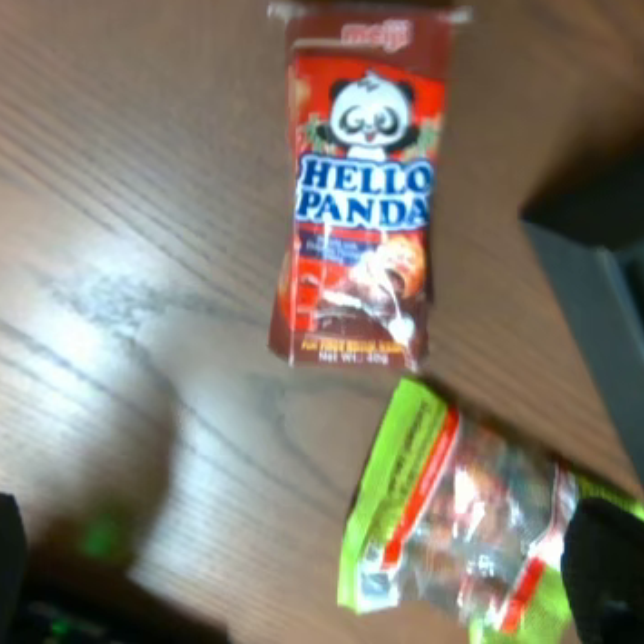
How far are the gripper fingertips from the green packet?
Answer: around 23.3 cm
